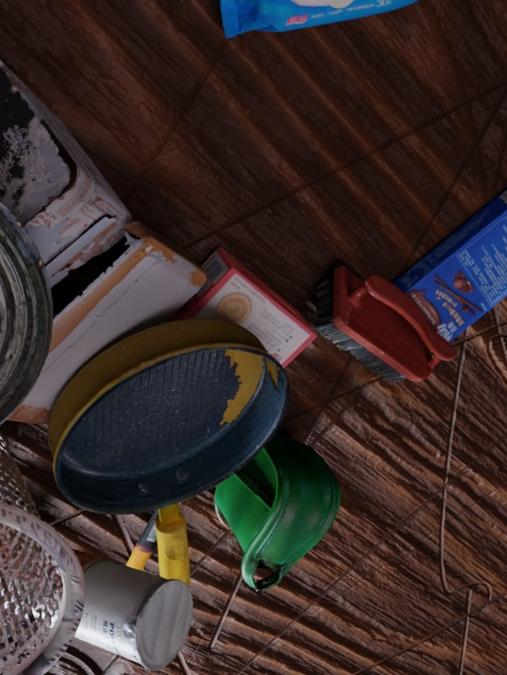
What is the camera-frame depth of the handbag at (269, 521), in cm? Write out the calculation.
Opposite edges: (240, 569), (339, 484)
Real size across the view: about 12.1 cm
Apparent size = sqrt((339 - 240)^2 + (569 - 484)^2) = 130 px
Focal length: about 860 px
Distance = focal length * real size / apparent size = 860 * 12.1 / 130 = 80.0 cm
